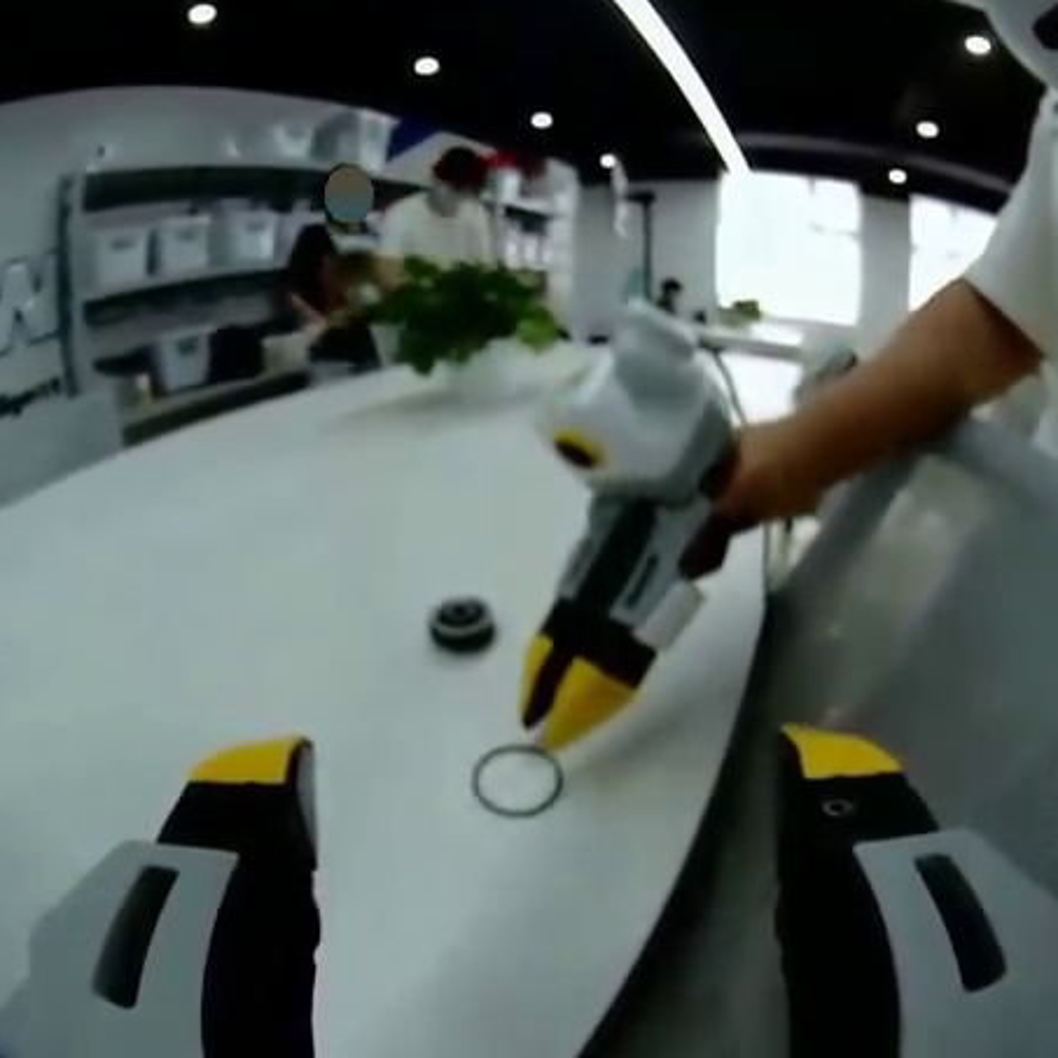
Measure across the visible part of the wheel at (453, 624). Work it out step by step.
Physical size ≈ 4.2 cm
Edge pixels: (428, 624), (493, 624)
Apparent size = 493 − 428 = 65 px
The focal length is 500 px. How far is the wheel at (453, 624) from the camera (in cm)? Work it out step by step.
Depth = focal length × physical size ÷ apparent size = 500 × 4.2 ÷ 65 = 32.3 cm
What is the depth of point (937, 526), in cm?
21.3
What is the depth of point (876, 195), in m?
3.352
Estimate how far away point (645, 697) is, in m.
0.271
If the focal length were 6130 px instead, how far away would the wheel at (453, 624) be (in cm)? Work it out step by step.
Depth = focal length × physical size ÷ apparent size = 6130 × 4.2 ÷ 65 = 396.1 cm
